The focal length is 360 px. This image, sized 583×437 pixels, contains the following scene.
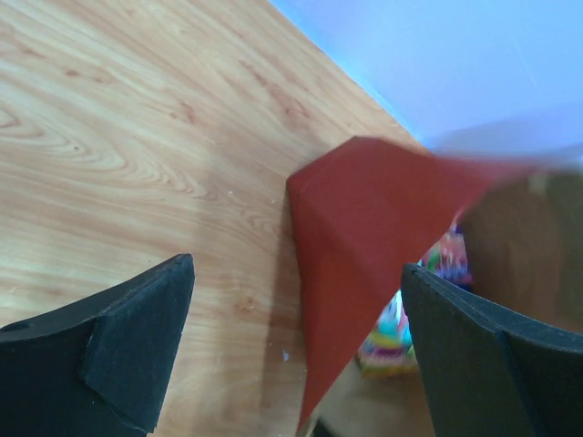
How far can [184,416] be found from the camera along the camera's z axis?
0.334 metres

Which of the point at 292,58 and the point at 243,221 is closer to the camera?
the point at 243,221

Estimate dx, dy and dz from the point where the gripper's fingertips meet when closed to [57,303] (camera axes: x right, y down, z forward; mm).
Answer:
(-190, 47, 130)

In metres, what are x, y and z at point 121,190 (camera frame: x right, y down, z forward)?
(-0.163, -0.029, 0.328)

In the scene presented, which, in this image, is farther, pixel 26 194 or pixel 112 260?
pixel 112 260

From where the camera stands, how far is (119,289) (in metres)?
0.103

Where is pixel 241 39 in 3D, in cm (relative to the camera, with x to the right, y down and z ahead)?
(-7.3, -24.0, 46.5)

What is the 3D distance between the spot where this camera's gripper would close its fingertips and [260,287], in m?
0.282

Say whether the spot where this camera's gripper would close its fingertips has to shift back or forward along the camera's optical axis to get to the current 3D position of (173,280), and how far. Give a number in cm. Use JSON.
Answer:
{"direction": "back", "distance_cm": 2.3}

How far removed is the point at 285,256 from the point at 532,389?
1.303 ft

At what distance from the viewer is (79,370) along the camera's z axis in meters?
0.073

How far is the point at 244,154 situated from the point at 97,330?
375mm

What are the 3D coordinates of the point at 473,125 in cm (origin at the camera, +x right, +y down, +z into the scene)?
(36.6, -20.1, 73.4)

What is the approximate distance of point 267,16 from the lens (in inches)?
19.98

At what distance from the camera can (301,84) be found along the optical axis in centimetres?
53.5

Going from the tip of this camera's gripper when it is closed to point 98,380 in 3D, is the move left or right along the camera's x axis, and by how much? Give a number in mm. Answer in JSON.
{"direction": "left", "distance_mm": 45}

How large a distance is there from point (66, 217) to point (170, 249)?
0.312ft

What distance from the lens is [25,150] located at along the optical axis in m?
0.281

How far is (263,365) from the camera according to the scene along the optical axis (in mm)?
406

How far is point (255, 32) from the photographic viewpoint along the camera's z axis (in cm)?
48.4

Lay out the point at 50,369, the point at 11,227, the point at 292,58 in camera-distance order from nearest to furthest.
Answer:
the point at 50,369, the point at 11,227, the point at 292,58

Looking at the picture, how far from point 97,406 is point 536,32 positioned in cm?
68.1

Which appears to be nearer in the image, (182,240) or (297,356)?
(182,240)

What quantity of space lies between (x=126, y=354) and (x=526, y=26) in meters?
0.655

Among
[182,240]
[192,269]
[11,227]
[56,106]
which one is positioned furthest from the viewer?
[182,240]

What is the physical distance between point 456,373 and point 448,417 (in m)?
0.016

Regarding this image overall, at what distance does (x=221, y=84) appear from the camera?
43.0cm
